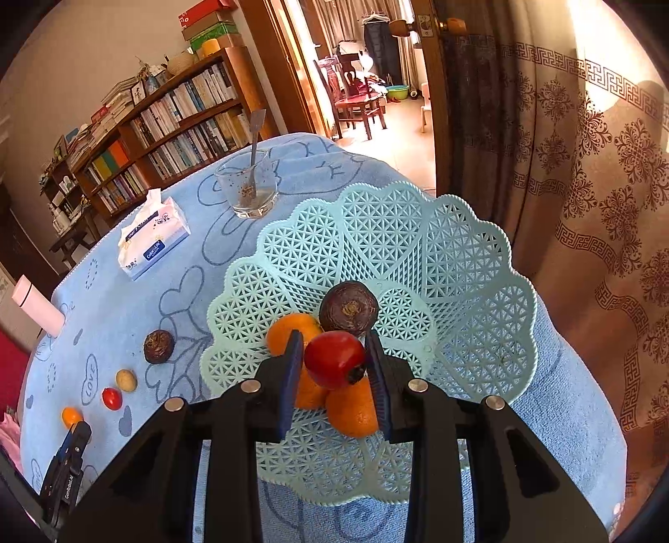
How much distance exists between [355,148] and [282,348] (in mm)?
2404

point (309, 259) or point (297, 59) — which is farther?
point (297, 59)

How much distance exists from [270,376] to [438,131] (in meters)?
0.647

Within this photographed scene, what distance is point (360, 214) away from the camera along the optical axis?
206 millimetres

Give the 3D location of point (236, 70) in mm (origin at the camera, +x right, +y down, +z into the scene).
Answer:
(-398, -854, 778)

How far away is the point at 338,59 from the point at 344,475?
3.109 m

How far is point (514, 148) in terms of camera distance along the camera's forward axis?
1.906ft

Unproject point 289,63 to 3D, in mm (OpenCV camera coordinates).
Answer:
(-204, -1027, 933)

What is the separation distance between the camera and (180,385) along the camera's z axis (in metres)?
0.196

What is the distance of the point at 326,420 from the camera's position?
151 millimetres

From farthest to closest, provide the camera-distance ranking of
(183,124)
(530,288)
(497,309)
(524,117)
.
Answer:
(183,124) → (524,117) → (497,309) → (530,288)

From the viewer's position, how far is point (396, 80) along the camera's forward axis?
327.6 cm

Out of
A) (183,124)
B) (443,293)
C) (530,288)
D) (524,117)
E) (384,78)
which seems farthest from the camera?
(384,78)

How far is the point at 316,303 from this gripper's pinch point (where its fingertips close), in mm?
88

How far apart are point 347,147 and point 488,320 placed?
250.1cm

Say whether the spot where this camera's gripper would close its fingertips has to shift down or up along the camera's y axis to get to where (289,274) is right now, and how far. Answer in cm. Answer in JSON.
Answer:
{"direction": "up", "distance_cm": 3.6}

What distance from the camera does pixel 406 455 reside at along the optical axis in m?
0.109

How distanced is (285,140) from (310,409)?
1.484 ft

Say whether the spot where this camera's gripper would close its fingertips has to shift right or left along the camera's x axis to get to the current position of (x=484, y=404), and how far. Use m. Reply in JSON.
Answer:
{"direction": "right", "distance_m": 0.048}

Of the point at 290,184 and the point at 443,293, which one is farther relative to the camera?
the point at 290,184

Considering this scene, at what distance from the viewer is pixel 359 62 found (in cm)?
207.4

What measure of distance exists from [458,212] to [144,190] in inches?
73.34

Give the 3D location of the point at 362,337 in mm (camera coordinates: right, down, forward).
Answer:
(21, 43, 170)

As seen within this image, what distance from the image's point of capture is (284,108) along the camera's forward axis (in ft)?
3.654

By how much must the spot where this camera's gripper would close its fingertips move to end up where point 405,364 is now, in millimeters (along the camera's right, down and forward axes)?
(28, -1, -36)

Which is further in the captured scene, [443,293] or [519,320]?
[443,293]

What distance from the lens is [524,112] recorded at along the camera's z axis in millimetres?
430
